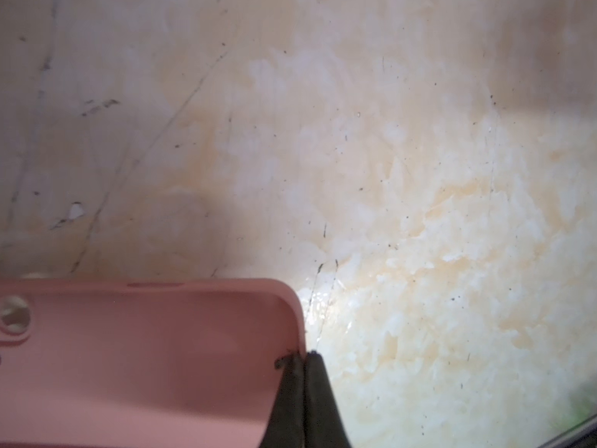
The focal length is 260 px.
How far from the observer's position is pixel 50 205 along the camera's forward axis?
0.379 feet

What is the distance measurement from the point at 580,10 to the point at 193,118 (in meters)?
0.30

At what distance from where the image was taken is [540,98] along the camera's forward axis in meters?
0.20

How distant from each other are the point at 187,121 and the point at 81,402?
12.8 centimetres

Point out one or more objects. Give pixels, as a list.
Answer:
- empty pink silicone phone case (130, 365)

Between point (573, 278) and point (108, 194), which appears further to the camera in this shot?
point (573, 278)

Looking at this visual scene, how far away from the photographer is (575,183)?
0.711 ft

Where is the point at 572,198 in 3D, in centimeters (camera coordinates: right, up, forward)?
(23.6, 2.1, 21.7)

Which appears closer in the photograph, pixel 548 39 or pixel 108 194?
pixel 108 194

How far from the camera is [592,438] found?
0.25 meters

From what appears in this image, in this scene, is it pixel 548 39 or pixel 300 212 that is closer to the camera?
pixel 300 212

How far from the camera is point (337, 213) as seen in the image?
15.5 cm

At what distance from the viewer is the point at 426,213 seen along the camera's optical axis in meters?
0.17

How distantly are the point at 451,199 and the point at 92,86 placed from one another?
8.32 inches

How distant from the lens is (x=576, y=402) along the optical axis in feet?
0.82

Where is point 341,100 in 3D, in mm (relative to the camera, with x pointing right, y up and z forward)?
(25, 67, 149)

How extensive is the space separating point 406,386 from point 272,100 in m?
0.20

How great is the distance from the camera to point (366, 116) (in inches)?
6.07
